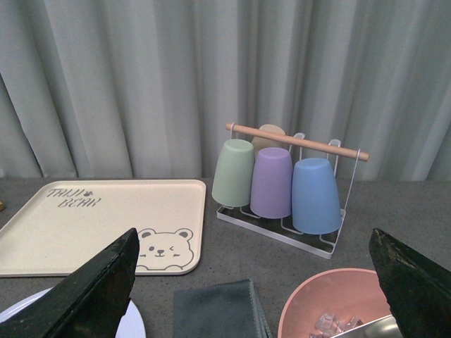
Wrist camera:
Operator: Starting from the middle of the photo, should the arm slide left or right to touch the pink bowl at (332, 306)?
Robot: right
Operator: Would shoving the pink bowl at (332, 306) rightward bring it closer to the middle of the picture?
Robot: no
